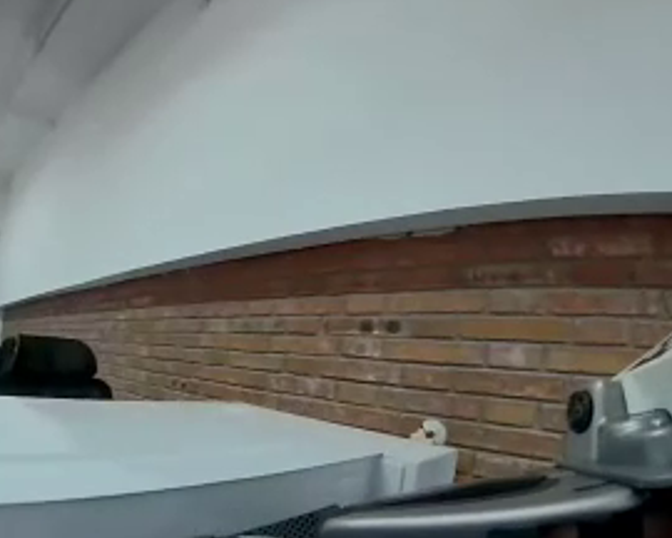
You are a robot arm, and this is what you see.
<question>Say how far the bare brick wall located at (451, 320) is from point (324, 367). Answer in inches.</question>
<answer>Roughly 14.0 inches</answer>
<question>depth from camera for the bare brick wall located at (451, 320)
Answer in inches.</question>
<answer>Roughly 35.9 inches</answer>
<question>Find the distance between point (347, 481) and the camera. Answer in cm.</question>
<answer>Roughly 24.1 centimeters</answer>
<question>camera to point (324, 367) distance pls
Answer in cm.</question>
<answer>Roughly 103.4 centimeters</answer>
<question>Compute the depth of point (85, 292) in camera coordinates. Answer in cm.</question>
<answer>Roughly 193.9 centimeters</answer>
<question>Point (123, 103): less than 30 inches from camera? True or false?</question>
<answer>False</answer>
